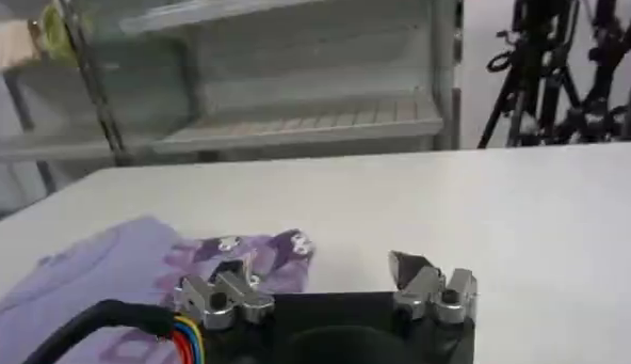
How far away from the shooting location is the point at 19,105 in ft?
5.473

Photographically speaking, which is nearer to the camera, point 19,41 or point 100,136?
point 19,41

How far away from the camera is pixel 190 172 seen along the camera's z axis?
0.654m

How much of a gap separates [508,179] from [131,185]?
611 millimetres

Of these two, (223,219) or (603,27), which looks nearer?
(223,219)

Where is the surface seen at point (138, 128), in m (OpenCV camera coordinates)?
(-0.566, -0.169, 1.121)

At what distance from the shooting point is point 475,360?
0.231 metres

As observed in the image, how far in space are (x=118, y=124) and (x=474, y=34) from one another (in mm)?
1148

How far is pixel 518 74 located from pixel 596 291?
0.854 meters

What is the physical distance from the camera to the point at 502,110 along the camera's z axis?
43.90 inches

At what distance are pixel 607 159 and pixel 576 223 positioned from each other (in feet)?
0.610

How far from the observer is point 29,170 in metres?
2.026

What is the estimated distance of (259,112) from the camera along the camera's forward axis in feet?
4.292

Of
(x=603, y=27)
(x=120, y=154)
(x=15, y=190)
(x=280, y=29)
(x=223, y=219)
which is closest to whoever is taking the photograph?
(x=223, y=219)

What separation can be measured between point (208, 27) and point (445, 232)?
126.7 cm

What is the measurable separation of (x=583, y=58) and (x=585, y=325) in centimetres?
117.0

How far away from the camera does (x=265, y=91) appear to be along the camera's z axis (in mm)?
1378

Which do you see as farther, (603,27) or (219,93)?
(219,93)

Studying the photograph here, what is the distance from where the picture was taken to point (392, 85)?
4.140 ft

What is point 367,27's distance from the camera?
3.947 feet

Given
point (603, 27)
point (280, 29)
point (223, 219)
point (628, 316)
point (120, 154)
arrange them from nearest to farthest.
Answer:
point (628, 316) < point (223, 219) < point (603, 27) < point (120, 154) < point (280, 29)

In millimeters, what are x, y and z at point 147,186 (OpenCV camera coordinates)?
(-296, 8, 620)

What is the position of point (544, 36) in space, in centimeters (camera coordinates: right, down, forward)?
(58.7, -37.2, 90.7)
